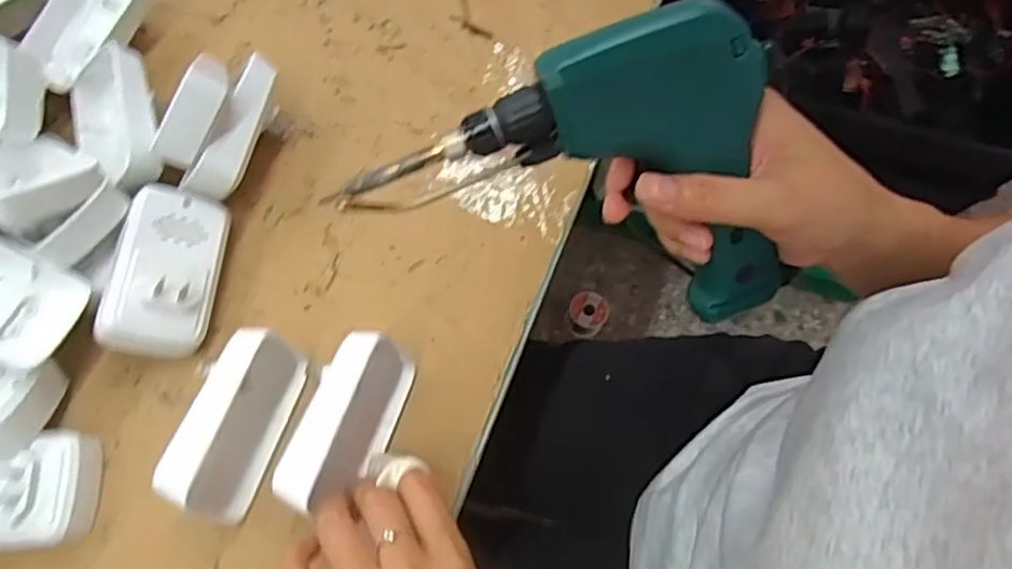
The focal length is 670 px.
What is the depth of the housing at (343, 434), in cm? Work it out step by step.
Opposite edges: (389, 336), (302, 514)
Physical span ≈ 10.3 cm
Span in pixels = √((389 - 302)² + (514 - 336)²) = 198 px
Distance = focal length · physical span / span in pixels = 670 · 10.3 / 198 = 34.9 cm
